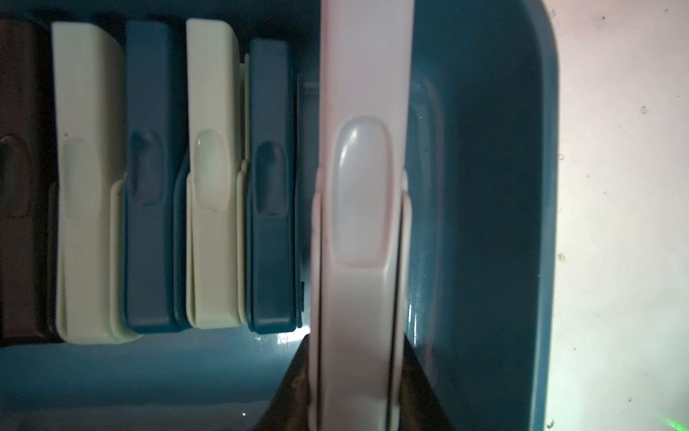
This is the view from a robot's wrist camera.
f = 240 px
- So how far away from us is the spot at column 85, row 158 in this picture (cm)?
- About 11.2 cm from the camera.
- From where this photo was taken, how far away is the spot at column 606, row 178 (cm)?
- 17.9 cm.
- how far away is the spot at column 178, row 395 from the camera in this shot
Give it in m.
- I'd say 0.154 m.
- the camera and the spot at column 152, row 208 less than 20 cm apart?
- Yep
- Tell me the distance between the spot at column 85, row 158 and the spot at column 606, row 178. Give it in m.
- 0.323 m
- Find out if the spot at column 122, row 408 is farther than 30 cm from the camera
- Nope
